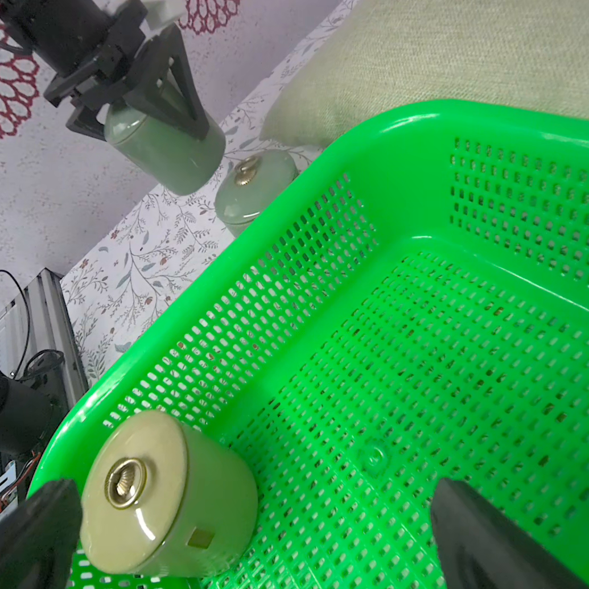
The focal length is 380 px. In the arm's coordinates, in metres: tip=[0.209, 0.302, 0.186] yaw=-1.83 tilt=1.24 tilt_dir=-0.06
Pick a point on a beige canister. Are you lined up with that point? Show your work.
Beige canister: pixel (170, 489)
Spot straight below the gripper: (411, 584)
Gap right in the picture ≈ -0.095 m
Gap up in the picture ≈ 0.033 m
Picture right, in the arm's axes = (cos(yaw), sin(yaw)) = (cos(-1.83), sin(-1.83)) = (-0.256, -0.967)
Picture up, in the arm's axes = (-sin(yaw), cos(yaw)) = (0.967, -0.256)
Move = gap right × picture right + gap up × picture up = -0.095 × (-0.256, -0.967) + 0.033 × (0.967, -0.256) = (0.056, 0.083) m
New position = tip + move = (0.209, 0.302) + (0.056, 0.083) = (0.265, 0.385) m
Distance to move = √(0.056² + 0.083²) = 0.100 m
Lined up (within 0.02 m)? 0.100 ≥ 0.02, so no
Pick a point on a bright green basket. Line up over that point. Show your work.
Bright green basket: pixel (507, 304)
Spot straight below the gripper: (411, 584)
Gap right in the picture ≈ 0.102 m
Gap up in the picture ≈ 0.140 m
Picture right, in the arm's axes = (cos(yaw), sin(yaw)) = (cos(-1.83), sin(-1.83)) = (-0.256, -0.967)
Picture up, in the arm's axes = (-sin(yaw), cos(yaw)) = (0.967, -0.256)
Move = gap right × picture right + gap up × picture up = 0.102 × (-0.256, -0.967) + 0.140 × (0.967, -0.256) = (0.109, -0.134) m
New position = tip + move = (0.209, 0.302) + (0.109, -0.134) = (0.318, 0.168) m
Distance to move = √(0.109² + (-0.134)²) = 0.173 m
Lined up before moving (within 0.02 m)? 0.173 ≥ 0.02, so no
